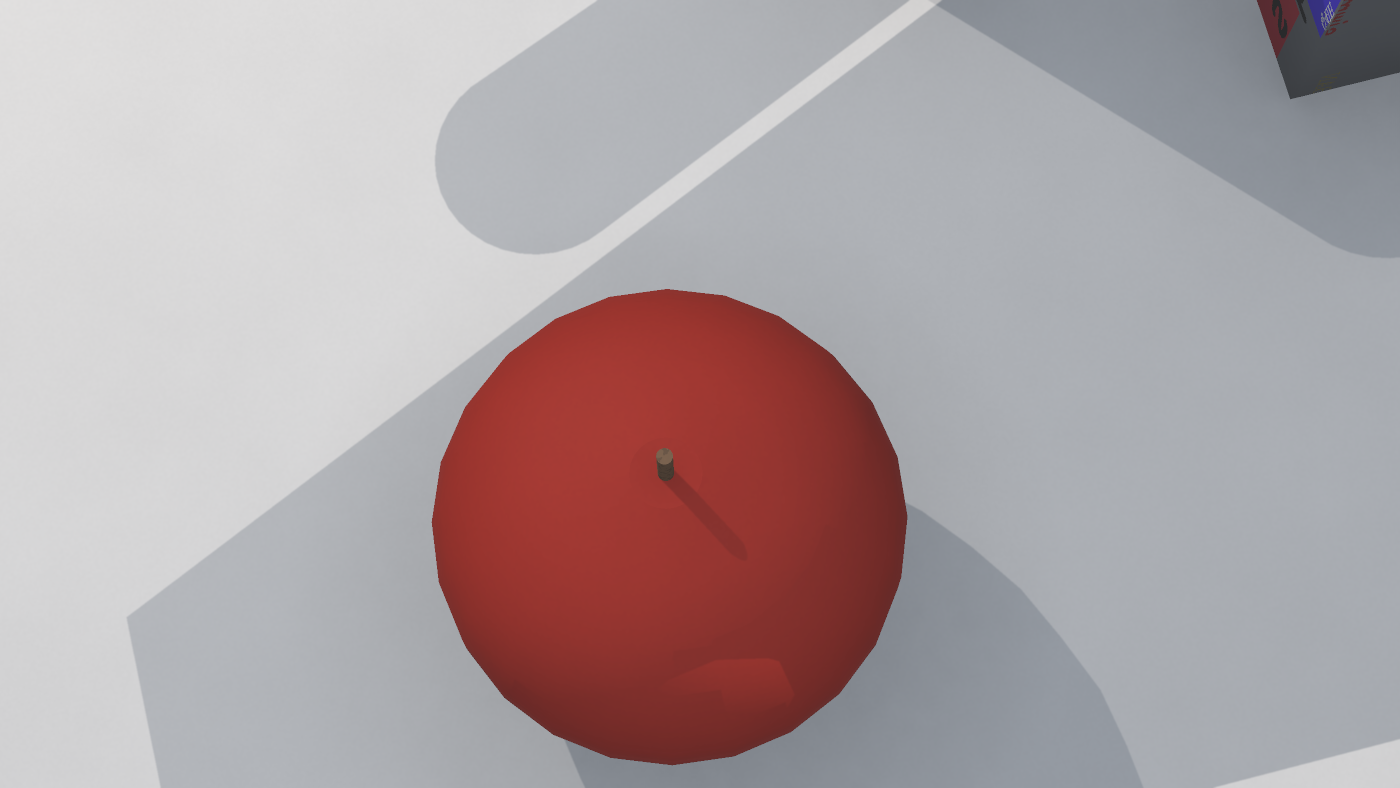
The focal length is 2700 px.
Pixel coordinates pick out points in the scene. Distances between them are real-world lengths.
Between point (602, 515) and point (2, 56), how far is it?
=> The estimated distance from point (602, 515) to point (2, 56) is 0.171m.
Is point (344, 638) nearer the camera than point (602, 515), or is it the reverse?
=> Depth-wise, of point (344, 638) and point (602, 515), the nearer is point (602, 515).
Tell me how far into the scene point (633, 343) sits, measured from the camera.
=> Measured from the camera, point (633, 343) is 0.420m away.
